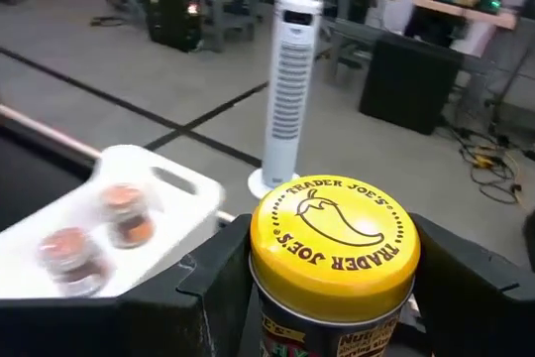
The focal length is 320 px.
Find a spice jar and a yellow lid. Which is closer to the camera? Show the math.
Spice jar: at (124, 198), depth ≈ 31.0 cm
Yellow lid: at (336, 244), depth ≈ 8.1 cm
Depths: 8.1 < 31.0
Answer: yellow lid
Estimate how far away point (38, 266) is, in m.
0.28
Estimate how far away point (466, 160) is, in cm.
226.0
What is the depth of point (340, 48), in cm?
288.0
